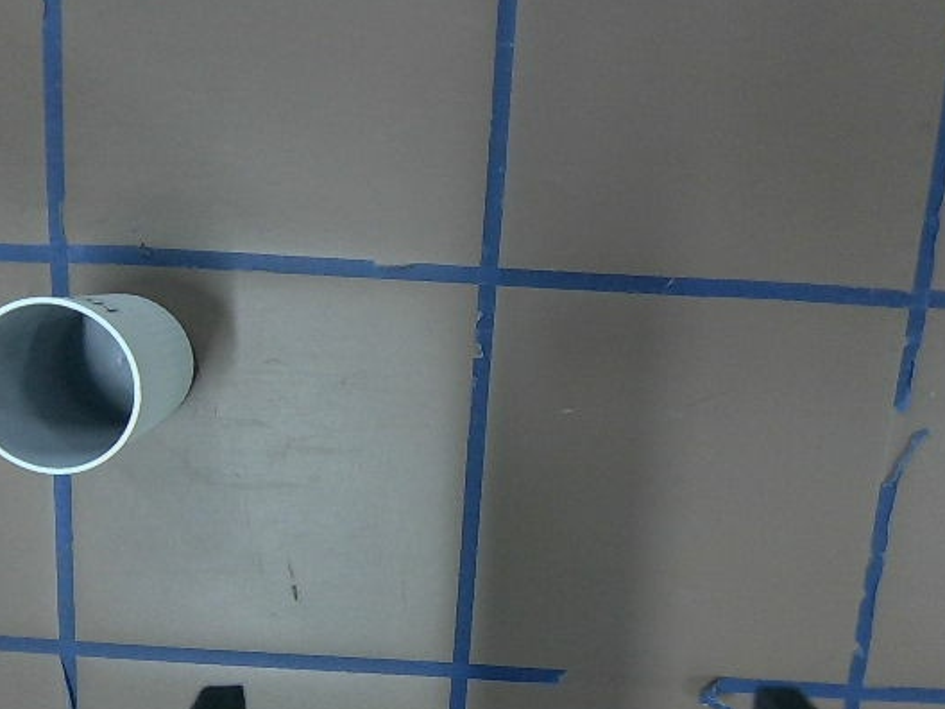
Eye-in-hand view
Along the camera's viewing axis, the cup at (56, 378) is 46 centimetres out.
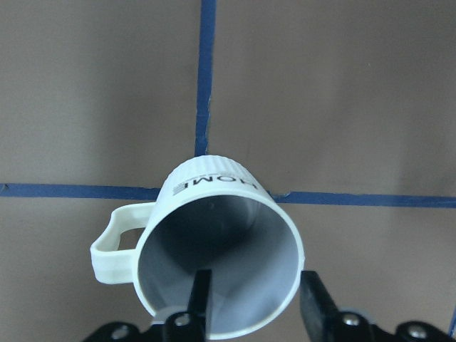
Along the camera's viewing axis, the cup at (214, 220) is 25 centimetres out.
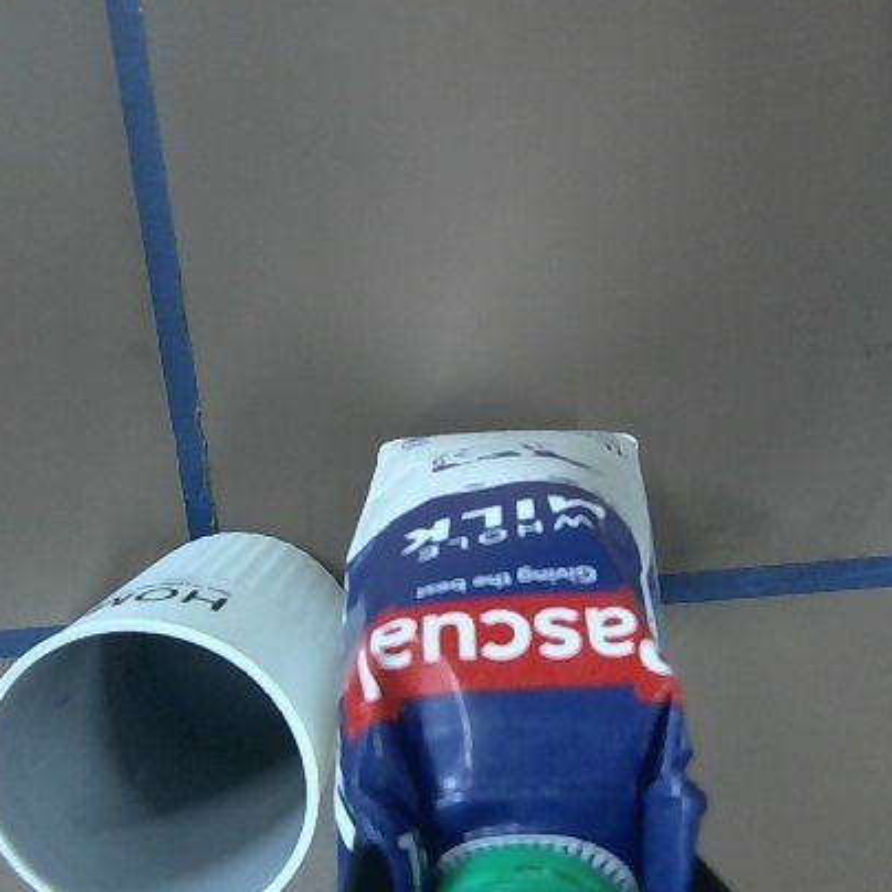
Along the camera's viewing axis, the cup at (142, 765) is 31 centimetres out.
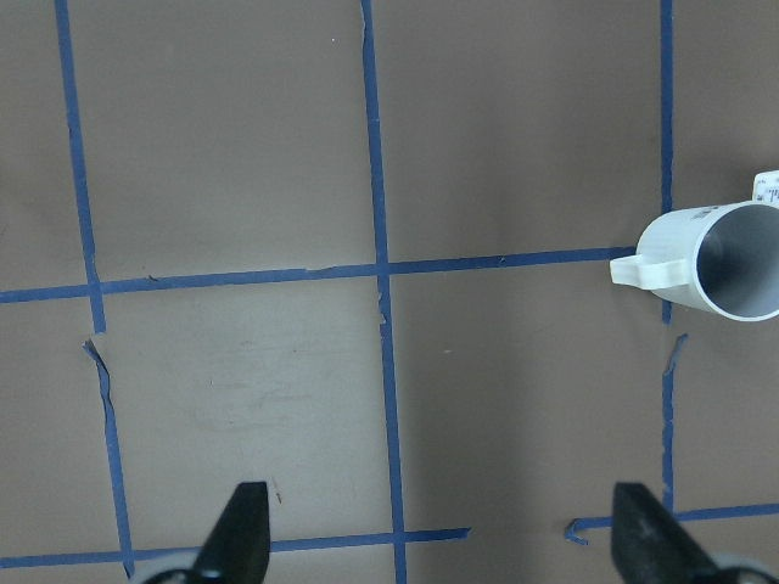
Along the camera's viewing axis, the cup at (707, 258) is 48 centimetres out.
